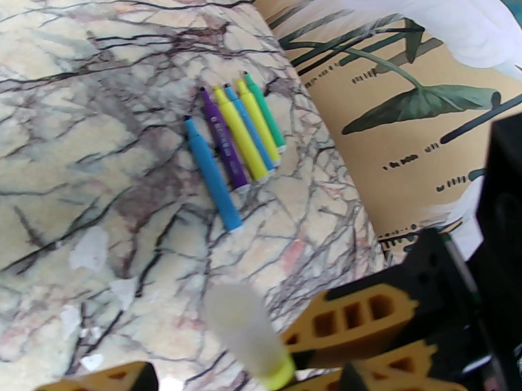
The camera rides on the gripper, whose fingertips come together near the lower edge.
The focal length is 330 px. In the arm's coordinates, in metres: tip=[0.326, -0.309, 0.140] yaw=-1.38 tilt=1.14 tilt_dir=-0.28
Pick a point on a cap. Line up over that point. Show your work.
Cap: pixel (239, 319)
Spot straight below the gripper: (232, 367)
Error right in the image ≈ -0.017 m, after correcting for the viewing angle (in raw pixels, the point is right of the landing spot)
Error up in the image ≈ 0.011 m
Image right, in the arm's axes = (cos(yaw), sin(yaw)) = (cos(-1.38), sin(-1.38)) = (0.190, -0.982)
Image up, in the arm's axes = (-sin(yaw), cos(yaw)) = (0.982, 0.190)
Move = error right × image right + error up × image up = -0.017 × (0.190, -0.982) + 0.011 × (0.982, 0.190) = (0.008, 0.019) m
Target = tip + move = (0.326, -0.309) + (0.008, 0.019) = (0.334, -0.290) m
Distance to move = √(0.008² + 0.019²) = 0.021 m
Lined up before moving (within 0.02 m)? 0.021 ≥ 0.02, so no
